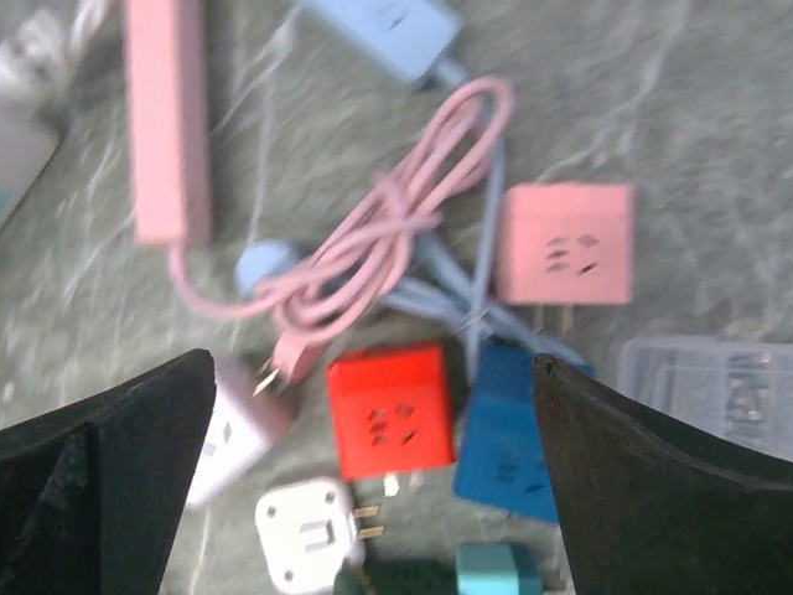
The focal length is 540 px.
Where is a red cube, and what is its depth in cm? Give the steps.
Pixel: (389, 409)
Edges: (382, 349), (400, 473)
Apparent size = sqrt((400 - 382)^2 + (473 - 349)^2) = 125 px
Actual size ≈ 6.3 cm
Depth = focal length * actual size / apparent size = 540 * 6.3 / 125 = 27.2 cm
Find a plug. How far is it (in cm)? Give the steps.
Pixel: (495, 570)
Edges: (455, 568), (537, 568)
Apparent size = 537 - 455 = 82 px
Actual size ≈ 4.7 cm
Depth = focal length * actual size / apparent size = 540 * 4.7 / 82 = 31.0 cm
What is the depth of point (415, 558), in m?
0.327
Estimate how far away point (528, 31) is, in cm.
32.1
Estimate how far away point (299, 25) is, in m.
0.327
